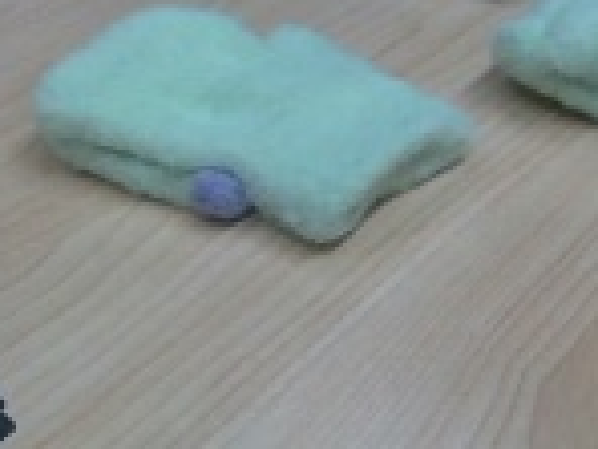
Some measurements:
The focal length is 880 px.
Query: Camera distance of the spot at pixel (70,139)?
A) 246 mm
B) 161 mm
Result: A
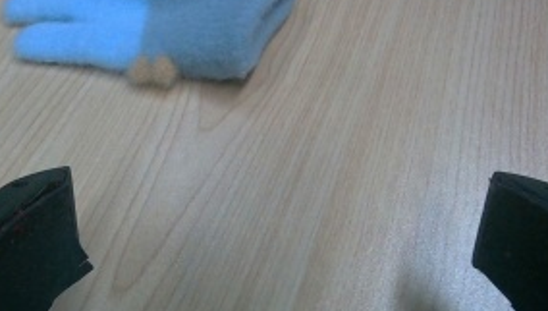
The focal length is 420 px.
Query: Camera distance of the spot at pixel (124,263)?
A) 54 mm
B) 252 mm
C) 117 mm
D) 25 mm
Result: C
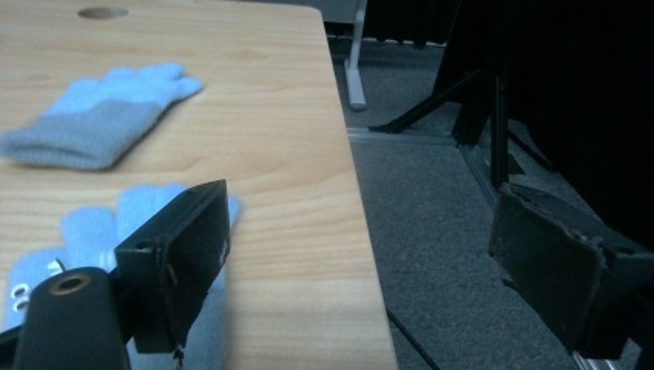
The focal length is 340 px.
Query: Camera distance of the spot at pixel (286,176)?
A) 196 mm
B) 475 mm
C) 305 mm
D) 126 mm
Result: A
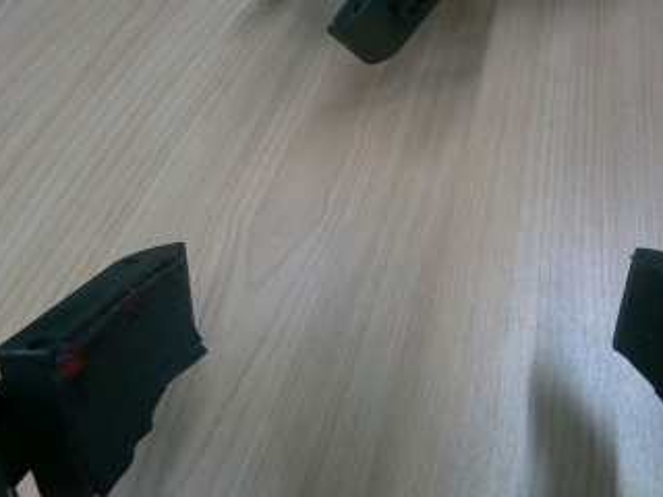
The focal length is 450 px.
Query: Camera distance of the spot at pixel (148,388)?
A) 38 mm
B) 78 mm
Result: B
